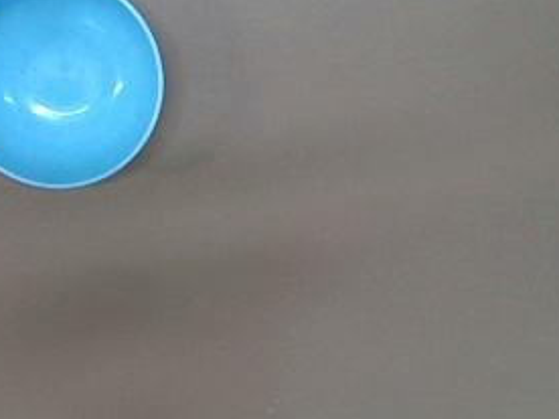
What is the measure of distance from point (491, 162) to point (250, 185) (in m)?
0.172

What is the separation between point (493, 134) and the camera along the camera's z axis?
0.586 m

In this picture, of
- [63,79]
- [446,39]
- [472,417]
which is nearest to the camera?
[63,79]

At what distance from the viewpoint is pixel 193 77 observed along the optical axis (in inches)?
21.19

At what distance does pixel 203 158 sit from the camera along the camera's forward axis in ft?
1.820

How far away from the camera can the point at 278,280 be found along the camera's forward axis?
0.590 m

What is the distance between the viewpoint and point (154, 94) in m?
0.488

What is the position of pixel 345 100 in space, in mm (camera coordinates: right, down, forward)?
(43, -76, 561)

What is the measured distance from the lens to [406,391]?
24.98 inches

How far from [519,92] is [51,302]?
0.365 m

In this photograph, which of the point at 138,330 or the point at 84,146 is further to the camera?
the point at 138,330

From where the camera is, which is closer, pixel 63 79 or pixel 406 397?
pixel 63 79

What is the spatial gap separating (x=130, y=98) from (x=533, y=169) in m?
0.294

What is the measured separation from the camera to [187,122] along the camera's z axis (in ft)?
1.790

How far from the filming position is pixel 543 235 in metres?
0.616

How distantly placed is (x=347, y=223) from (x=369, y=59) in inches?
4.62

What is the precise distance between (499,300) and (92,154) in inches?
12.82

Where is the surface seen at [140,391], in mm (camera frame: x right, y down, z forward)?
(-107, 141, 597)

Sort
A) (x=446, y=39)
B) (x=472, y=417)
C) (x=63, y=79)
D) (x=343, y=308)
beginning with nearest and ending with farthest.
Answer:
1. (x=63, y=79)
2. (x=446, y=39)
3. (x=343, y=308)
4. (x=472, y=417)

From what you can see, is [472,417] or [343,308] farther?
[472,417]

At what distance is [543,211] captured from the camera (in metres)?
0.610

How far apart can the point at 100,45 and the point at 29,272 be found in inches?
6.89

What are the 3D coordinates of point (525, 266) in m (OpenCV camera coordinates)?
(0.178, 0.042, 0.621)
